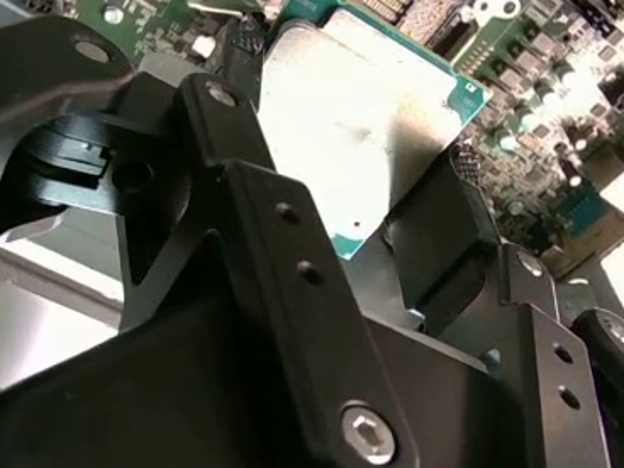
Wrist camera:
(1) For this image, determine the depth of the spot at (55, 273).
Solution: Seen from the camera, the spot at (55, 273) lies at a depth of 20.5 centimetres.
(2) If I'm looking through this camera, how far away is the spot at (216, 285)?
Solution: The camera's distance to the spot at (216, 285) comes out to 9.3 centimetres.
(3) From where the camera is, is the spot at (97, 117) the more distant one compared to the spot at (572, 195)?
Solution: No
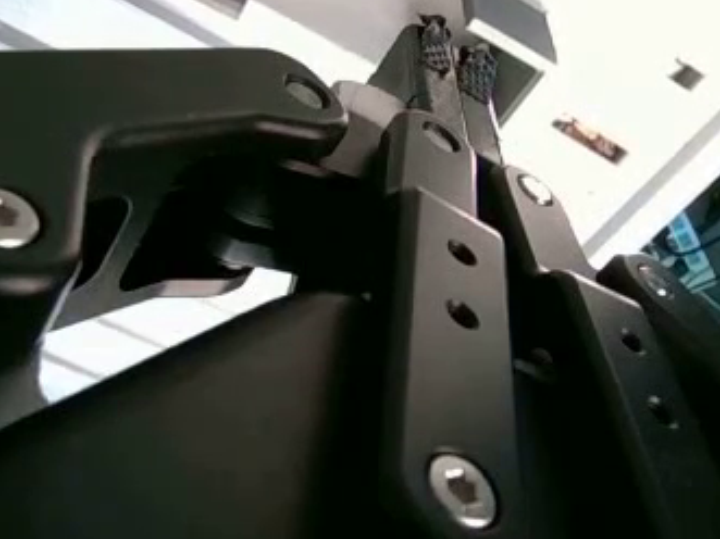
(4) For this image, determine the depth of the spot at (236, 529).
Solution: Seen from the camera, the spot at (236, 529) lies at a depth of 6.6 centimetres.
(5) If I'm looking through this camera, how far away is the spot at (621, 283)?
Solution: The camera's distance to the spot at (621, 283) comes out to 12.4 centimetres.
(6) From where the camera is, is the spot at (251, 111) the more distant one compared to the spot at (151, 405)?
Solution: Yes
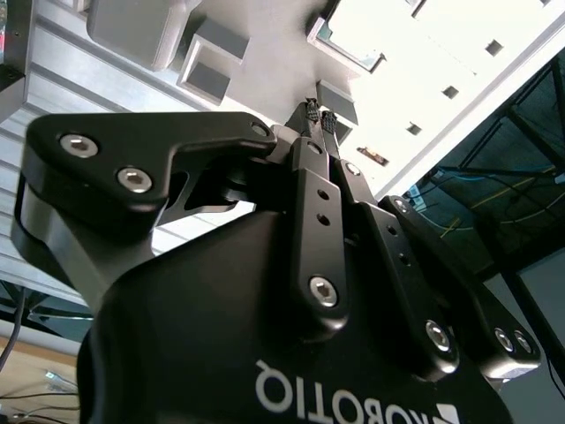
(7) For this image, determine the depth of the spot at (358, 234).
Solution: Seen from the camera, the spot at (358, 234) lies at a depth of 10.7 centimetres.
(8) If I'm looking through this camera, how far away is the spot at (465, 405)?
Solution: The camera's distance to the spot at (465, 405) comes out to 7.6 centimetres.
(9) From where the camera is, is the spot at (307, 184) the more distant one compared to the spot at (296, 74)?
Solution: No
